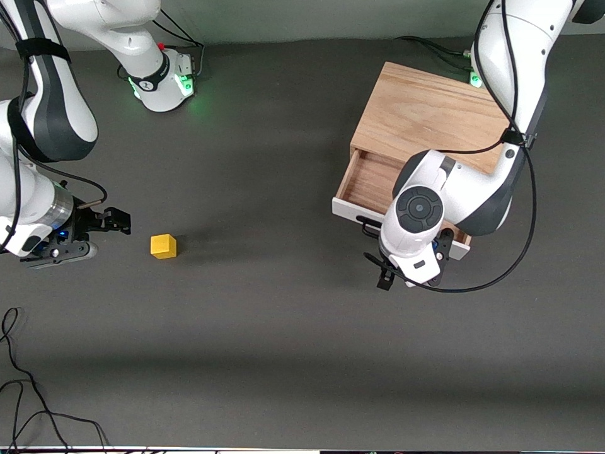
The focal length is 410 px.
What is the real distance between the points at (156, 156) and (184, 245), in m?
0.304
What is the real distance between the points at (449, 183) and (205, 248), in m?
0.704
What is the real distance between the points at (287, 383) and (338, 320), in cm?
19.3
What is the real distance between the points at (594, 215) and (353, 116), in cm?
70.9
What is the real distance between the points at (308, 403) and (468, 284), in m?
0.494
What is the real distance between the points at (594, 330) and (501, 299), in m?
0.222
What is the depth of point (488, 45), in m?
0.595
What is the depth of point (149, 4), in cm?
94.4
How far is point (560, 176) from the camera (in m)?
1.132
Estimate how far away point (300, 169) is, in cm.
117.8
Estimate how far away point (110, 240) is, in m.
1.124
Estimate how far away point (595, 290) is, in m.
1.020
